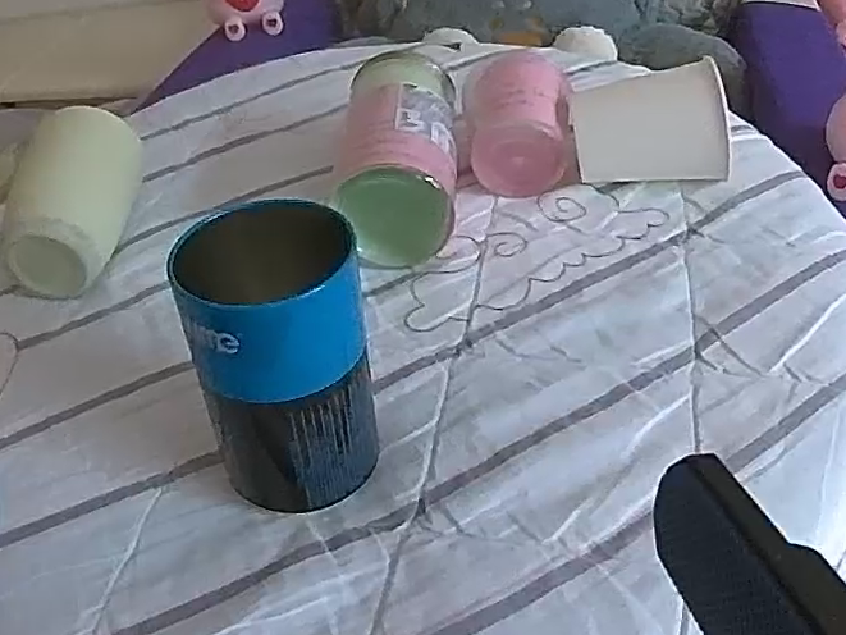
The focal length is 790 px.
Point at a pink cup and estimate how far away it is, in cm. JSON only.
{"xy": [515, 120], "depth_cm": 42.9}
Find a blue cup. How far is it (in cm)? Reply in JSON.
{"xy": [279, 352], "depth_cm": 25.8}
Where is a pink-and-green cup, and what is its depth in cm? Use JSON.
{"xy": [401, 159], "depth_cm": 39.5}
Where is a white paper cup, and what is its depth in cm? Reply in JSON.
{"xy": [657, 124], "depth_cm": 40.9}
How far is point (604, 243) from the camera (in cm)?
40.5
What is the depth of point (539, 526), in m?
0.28
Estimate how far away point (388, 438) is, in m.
0.33
